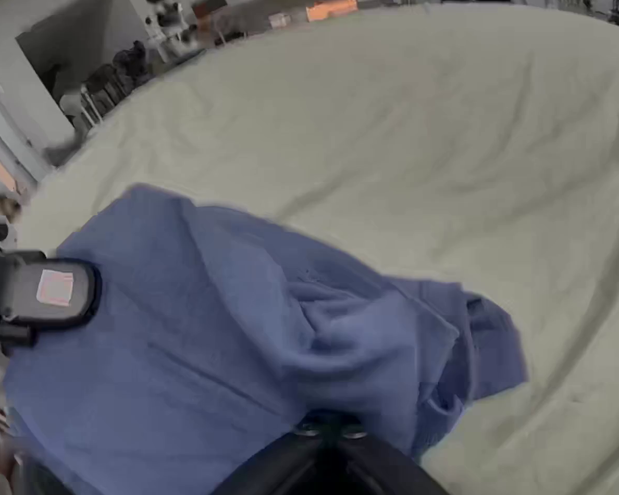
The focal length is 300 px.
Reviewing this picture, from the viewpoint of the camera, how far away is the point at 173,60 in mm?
4097

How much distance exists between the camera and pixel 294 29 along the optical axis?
27.01 inches

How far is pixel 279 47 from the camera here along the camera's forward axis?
0.537m

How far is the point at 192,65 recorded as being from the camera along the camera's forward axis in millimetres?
837

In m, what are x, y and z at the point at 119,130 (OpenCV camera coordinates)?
(-0.439, -0.280, 0.570)

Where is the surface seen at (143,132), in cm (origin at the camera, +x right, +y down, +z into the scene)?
(-28.9, -20.5, 44.5)

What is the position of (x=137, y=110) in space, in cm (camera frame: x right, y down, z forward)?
(-44.6, -36.4, 64.2)

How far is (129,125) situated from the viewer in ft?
1.815

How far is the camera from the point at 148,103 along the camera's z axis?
0.640 metres

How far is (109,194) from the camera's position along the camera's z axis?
0.327 m

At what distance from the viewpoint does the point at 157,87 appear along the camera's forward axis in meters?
0.792

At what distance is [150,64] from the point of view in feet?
12.274
